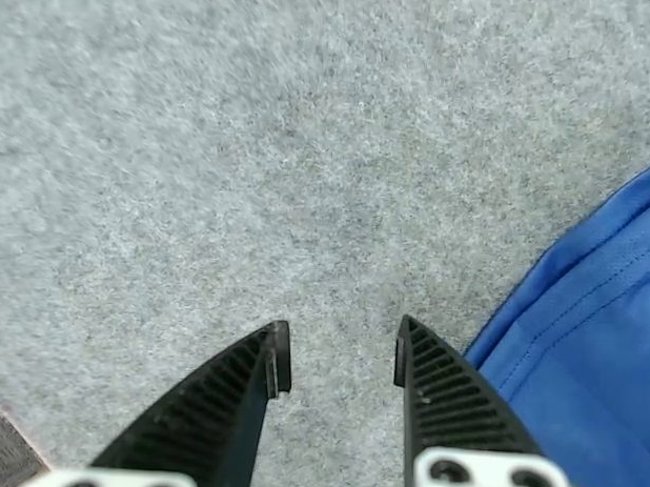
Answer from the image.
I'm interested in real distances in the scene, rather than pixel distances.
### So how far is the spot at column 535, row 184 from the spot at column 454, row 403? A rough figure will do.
approximately 12 cm

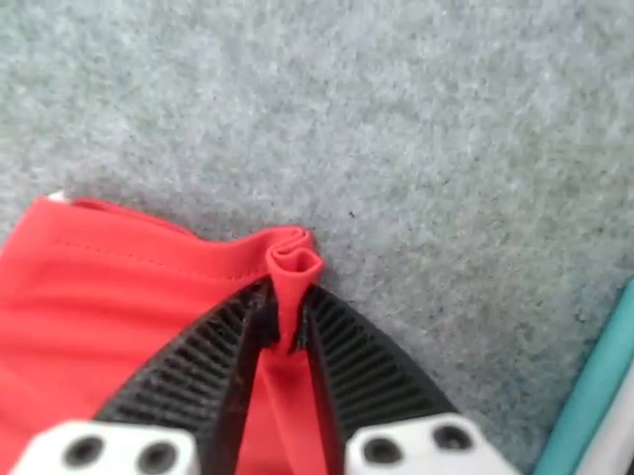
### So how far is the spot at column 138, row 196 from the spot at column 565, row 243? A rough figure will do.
approximately 11 cm

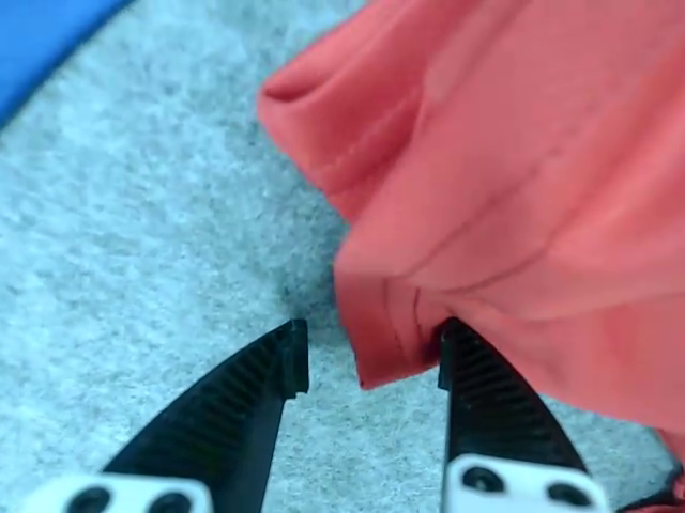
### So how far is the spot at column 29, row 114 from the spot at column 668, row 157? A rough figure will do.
approximately 11 cm

